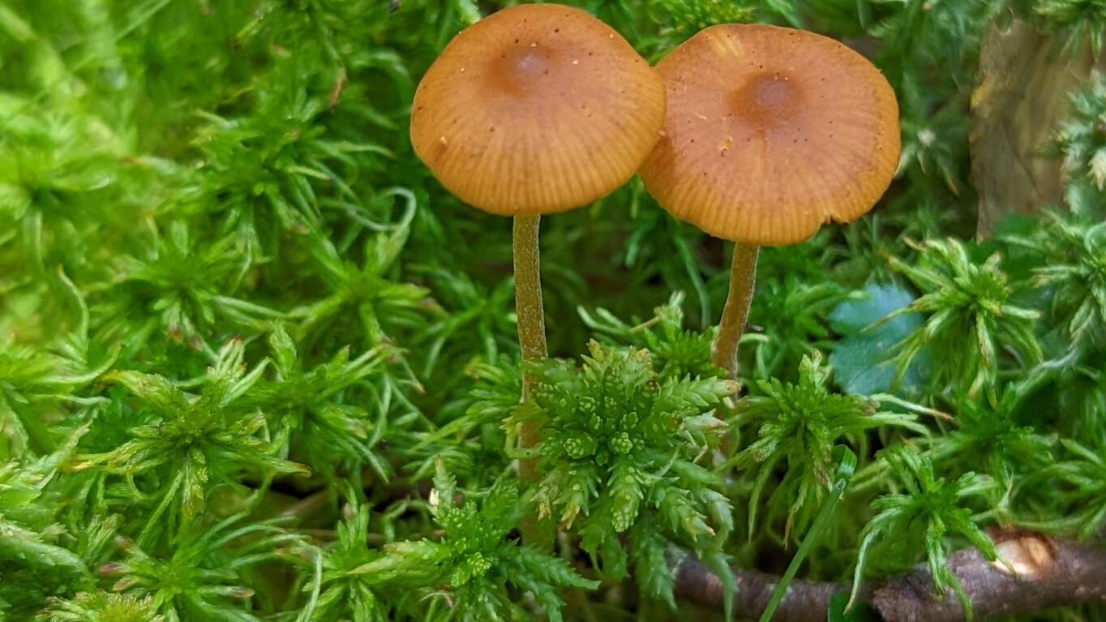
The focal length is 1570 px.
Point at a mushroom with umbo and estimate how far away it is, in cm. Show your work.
Position in the image: (769, 146)
Edge pixels: (713, 355), (809, 33)
Size in pixels = √((809 − 713)² + (355 − 33)²) = 336 px
Actual size ≈ 2.8 cm
Distance = focal length × actual size / size in pixels = 1570 × 2.8 / 336 = 13.1 cm
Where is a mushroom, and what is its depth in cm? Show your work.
Position in the image: (535, 125)
Edge pixels: (522, 357), (555, 8)
Size in pixels = √((555 − 522)² + (357 − 8)²) = 351 px
Actual size ≈ 2.8 cm
Distance = focal length × actual size / size in pixels = 1570 × 2.8 / 351 = 12.5 cm
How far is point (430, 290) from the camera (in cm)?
16.9
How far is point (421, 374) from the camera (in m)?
0.167
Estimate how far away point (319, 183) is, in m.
0.173
